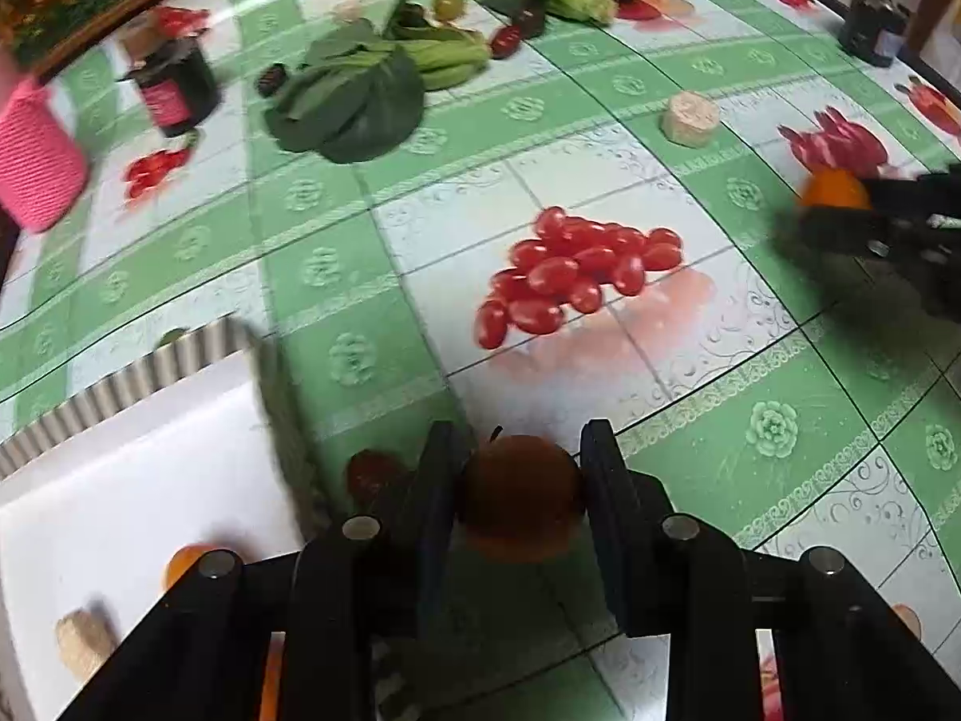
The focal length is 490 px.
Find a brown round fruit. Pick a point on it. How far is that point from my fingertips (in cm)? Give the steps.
Where the fingertips would meet: at (518, 436), depth ≈ 13.1 cm
Brown round fruit: at (523, 489), depth ≈ 10.0 cm
Ahead = object depth - fingertip depth = 10.0 - 13.1 = -3.1 cm
Right of the fingertips ≈ 0.1 cm
Down from the fingertips ≈ 0.4 cm
Total distance = √(ahead² + right² + down²) = √((-3.1)² + 0.1² + 0.4²) = 3.1 cm
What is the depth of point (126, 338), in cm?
18.8
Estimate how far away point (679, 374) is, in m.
0.17
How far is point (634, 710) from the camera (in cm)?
11.1
